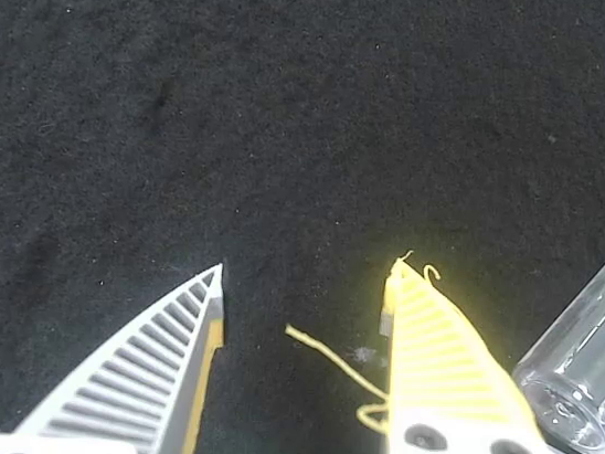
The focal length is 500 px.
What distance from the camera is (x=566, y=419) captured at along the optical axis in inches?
7.23

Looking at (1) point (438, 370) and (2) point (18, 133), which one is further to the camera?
(2) point (18, 133)

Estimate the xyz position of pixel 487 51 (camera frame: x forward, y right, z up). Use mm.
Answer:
(237, 87, 82)

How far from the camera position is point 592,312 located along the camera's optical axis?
19.5 cm

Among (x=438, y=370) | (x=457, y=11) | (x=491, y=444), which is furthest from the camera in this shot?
(x=457, y=11)

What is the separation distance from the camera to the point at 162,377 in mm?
95

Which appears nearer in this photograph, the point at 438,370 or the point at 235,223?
the point at 438,370

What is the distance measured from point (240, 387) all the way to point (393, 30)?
167 millimetres

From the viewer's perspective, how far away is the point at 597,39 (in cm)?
25.5

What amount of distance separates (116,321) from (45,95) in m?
0.091

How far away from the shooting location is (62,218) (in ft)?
0.583

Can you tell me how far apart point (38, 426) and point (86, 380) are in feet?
0.039

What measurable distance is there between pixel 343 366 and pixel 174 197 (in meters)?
0.089

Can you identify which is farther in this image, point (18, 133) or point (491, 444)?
point (18, 133)

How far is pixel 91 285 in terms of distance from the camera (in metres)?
0.174

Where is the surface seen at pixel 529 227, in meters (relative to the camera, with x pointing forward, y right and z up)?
(0.217, 0.096, 0.000)

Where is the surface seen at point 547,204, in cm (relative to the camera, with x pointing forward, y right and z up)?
(22.2, 10.6, 1.0)

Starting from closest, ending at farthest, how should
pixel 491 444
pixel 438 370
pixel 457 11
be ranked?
pixel 491 444, pixel 438 370, pixel 457 11

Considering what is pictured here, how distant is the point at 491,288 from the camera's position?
20.6 cm

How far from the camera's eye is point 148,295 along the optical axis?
0.582 feet

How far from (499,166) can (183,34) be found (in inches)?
5.77

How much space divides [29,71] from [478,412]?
19.2cm

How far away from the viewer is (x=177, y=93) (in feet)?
0.653
